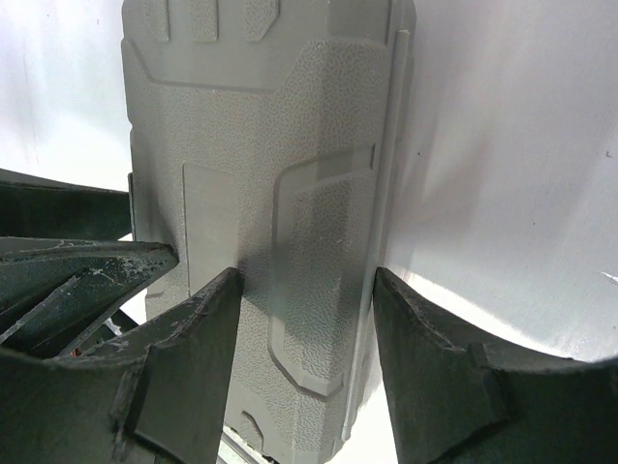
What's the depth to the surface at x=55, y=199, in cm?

17.7

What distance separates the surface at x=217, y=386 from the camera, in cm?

10.7

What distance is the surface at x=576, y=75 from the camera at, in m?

0.103

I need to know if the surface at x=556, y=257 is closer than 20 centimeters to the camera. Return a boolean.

True

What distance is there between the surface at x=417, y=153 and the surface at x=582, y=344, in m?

0.086

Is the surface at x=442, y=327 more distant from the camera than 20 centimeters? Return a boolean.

False

